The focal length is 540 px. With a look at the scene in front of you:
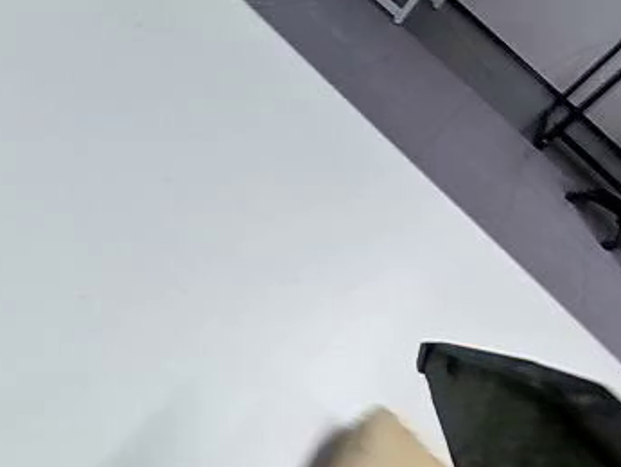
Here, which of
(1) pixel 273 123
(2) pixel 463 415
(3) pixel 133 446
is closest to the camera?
(2) pixel 463 415

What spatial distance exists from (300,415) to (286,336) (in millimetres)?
32

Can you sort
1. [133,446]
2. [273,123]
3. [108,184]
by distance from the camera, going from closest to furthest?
[133,446] < [108,184] < [273,123]

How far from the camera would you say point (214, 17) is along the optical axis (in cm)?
33.0

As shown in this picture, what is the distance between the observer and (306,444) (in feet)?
0.590

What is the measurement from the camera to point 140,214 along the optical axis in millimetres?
203

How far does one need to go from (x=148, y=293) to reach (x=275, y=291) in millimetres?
58

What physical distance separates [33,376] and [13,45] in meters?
0.148

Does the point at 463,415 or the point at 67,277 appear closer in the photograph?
the point at 463,415

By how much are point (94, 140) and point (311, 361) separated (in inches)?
4.82

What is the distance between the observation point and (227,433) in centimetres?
16.4

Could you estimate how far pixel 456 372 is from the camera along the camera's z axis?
9.6 centimetres

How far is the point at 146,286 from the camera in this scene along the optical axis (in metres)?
0.182

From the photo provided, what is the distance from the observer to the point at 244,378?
0.183m

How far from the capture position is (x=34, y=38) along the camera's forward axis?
227mm

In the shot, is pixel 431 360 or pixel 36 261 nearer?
pixel 431 360

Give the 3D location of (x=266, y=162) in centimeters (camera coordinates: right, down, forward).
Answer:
(-2.2, -3.5, 27.6)

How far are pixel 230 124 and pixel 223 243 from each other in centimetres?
8.1

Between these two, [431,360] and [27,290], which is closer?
[431,360]

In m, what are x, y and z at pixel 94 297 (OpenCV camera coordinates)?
(-0.069, 0.020, 0.166)

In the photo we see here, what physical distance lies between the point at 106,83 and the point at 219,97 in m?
0.064

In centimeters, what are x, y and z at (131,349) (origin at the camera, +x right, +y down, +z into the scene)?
(-5.6, 3.6, 16.2)

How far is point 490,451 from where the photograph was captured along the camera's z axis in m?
0.083
